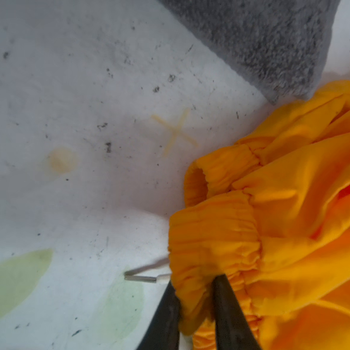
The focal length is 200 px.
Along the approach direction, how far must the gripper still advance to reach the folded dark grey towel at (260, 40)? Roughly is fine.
5 cm

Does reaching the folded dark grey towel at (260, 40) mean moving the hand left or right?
right

